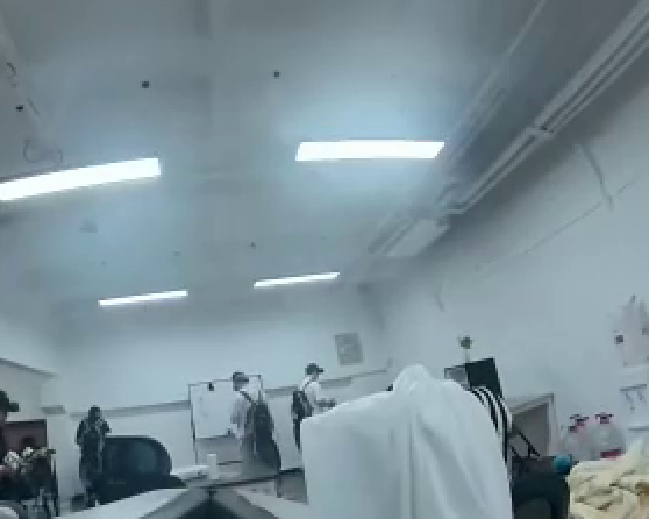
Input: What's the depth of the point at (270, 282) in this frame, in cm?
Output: About 576.8 centimeters.
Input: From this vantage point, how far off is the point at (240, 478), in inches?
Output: About 82.8 inches.
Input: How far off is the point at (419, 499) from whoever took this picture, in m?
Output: About 0.446 meters.
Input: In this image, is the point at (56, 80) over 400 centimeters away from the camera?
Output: No.
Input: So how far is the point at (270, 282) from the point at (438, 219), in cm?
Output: About 270.7 centimeters.
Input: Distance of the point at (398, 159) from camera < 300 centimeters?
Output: No.
